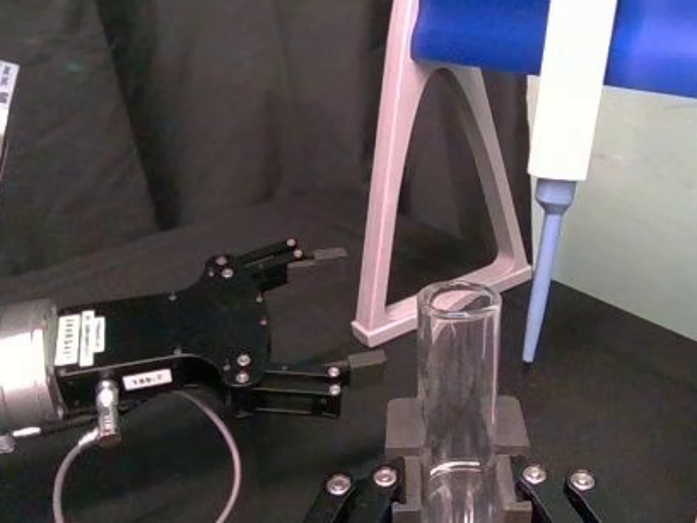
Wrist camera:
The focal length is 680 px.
[request] Tell me how far into the scene point <333, 347> sits, measured from the camera.
[reply] 522 millimetres
[request] Tell me how far into the scene point <277, 376> sits, measured from the camera.
[reply] 328 millimetres
[request] Tell me how far into the scene point <216, 129> sits, measured from the camera.
[reply] 758 millimetres
[request] Tell me how far into the scene point <583, 262> sits, measured from the camera.
[reply] 901 millimetres
[request] Tell me how far into the scene point <132, 313> sits, measured from the camera.
[reply] 338 millimetres
